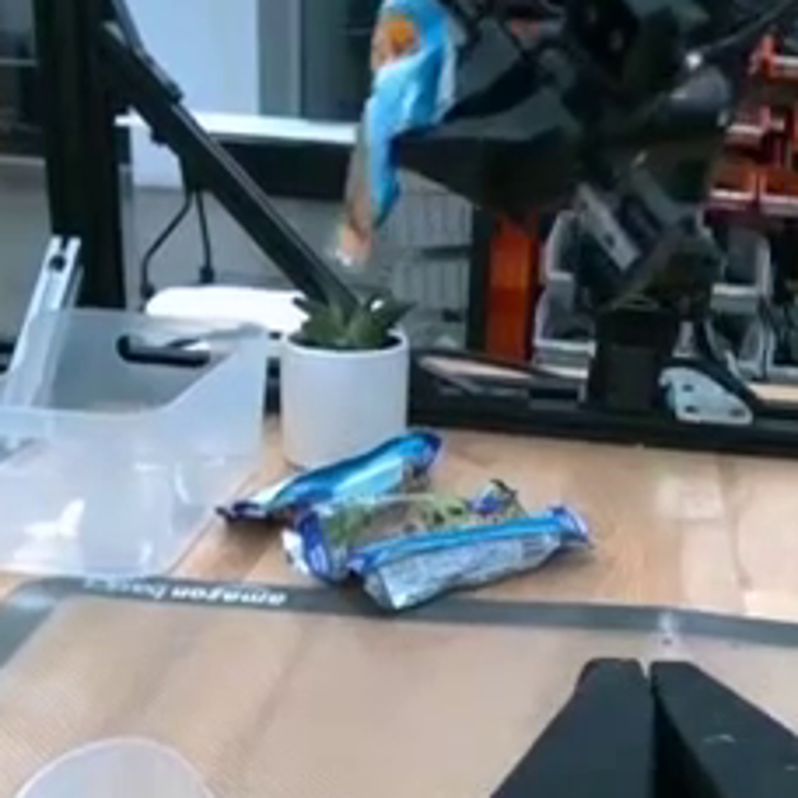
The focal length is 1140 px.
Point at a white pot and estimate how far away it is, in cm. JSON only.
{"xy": [341, 383], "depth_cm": 65.7}
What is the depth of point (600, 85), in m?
0.505
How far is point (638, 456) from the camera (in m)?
0.742
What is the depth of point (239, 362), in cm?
61.4
